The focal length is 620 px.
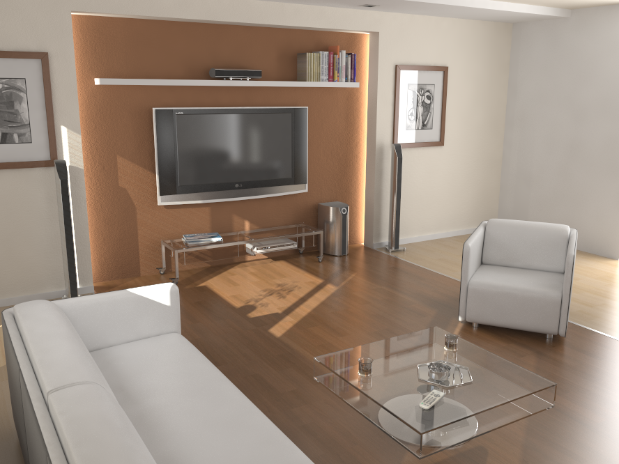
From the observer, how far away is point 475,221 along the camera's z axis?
7.65 metres

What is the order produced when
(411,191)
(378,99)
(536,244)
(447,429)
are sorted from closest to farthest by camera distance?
1. (447,429)
2. (536,244)
3. (378,99)
4. (411,191)

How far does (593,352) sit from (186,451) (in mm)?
3016

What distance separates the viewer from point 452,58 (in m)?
6.94

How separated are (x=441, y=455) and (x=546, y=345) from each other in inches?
66.1

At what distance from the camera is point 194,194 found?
19.3 ft

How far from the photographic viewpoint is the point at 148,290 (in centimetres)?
344

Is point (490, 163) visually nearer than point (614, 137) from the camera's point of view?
No

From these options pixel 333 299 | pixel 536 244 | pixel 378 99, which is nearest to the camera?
pixel 536 244

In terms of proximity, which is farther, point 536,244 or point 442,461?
point 536,244

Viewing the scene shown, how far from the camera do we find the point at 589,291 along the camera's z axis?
5.45 metres

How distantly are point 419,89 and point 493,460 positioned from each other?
4.68 metres

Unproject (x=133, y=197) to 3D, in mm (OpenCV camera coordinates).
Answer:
(-1603, -314, 5676)

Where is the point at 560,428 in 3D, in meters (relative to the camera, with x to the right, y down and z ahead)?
(1.33, 1.04, 3.24)

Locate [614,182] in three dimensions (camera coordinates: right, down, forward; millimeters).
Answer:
(3196, -523, 6408)

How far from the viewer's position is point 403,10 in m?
6.26

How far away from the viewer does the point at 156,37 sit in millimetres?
5502

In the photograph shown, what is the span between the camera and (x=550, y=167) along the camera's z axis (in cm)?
707

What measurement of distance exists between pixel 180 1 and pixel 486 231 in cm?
322

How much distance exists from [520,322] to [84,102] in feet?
12.9

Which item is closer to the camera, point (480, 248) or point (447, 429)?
point (447, 429)

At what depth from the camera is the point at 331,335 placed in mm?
4474

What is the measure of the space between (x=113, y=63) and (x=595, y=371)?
447cm
